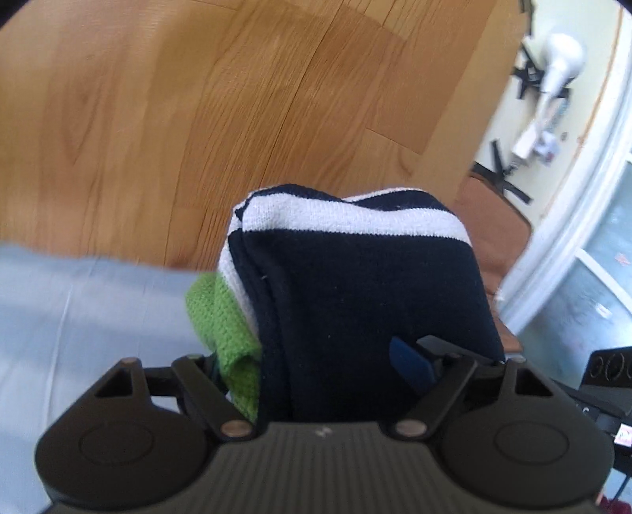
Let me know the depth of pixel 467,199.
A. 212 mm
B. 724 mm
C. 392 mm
C.
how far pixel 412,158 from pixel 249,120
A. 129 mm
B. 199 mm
B.
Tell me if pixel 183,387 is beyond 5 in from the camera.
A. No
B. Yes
A.
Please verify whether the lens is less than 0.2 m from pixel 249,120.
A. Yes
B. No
B.
